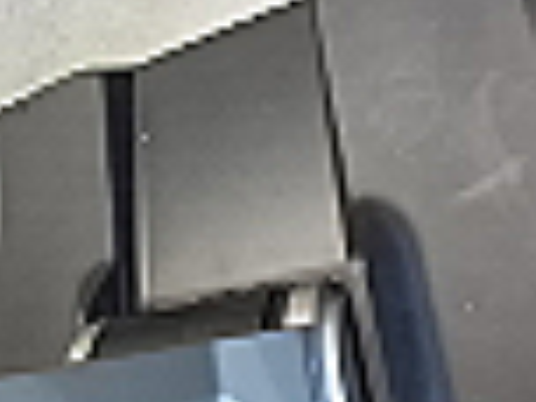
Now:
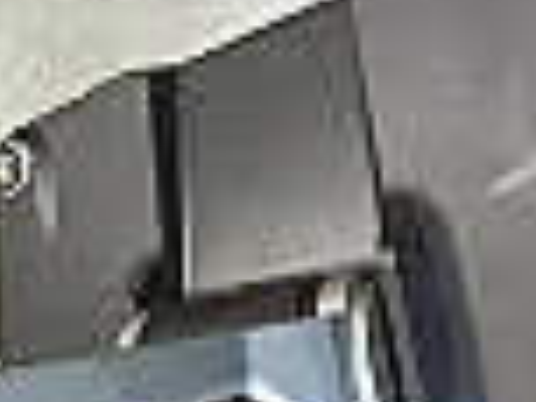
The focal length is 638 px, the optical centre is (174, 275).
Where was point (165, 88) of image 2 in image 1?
[122, 88]
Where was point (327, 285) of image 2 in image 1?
[295, 296]
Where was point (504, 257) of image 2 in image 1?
[474, 267]
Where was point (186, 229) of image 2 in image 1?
[143, 236]
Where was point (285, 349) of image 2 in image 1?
[256, 364]
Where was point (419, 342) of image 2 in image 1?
[391, 356]
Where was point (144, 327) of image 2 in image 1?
[94, 343]
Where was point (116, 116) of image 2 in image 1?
[67, 117]
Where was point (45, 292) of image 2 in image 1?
out of view
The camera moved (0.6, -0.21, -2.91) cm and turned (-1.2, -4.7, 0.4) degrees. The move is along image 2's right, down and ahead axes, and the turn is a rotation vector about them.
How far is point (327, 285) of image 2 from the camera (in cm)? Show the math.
Match in image 1: (295, 296)
Lens distortion: small
With the camera's turn undone = (295, 296) rotated by (1.2, 4.7, -0.4) degrees = (350, 282)
Shift in x = 350 - 327 = 23 px
Pixels from centre = 350 - 174 = 176 px
Depth = (focal length * move right - pixels from centre * move ahead) / shift = (638 * 0.6 - 176 * (-2.91)) / 23 = (382.8 - (-512.16)) / 23 = 894.96 / 23 = 38.9 cm
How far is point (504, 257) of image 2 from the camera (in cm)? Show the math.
Match in image 1: (474, 267)
Lens distortion: small
With the camera's turn undone = (474, 267) rotated by (1.2, 4.7, -0.4) degrees = (541, 251)
Shift in x = 541 - 504 = 37 px
Pixels from centre = 541 - 174 = 367 px
Depth = (focal length * move right - pixels from centre * move ahead) / shift = (638 * 0.6 - 367 * (-2.91)) / 37 = (382.8 - (-1067.97)) / 37 = 1450.77 / 37 = 39.2 cm
